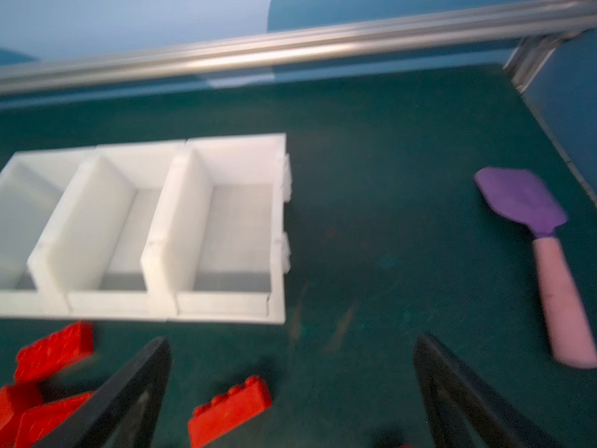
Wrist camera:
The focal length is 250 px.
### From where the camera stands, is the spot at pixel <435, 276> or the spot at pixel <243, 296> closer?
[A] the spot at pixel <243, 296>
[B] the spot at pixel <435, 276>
[A]

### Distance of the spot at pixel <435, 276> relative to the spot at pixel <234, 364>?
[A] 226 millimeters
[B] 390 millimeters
[A]

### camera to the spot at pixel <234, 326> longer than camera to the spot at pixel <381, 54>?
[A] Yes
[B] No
[B]

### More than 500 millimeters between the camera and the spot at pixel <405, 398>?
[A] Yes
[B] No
[B]

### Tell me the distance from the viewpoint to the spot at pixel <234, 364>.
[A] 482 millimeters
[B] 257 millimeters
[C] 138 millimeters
[B]

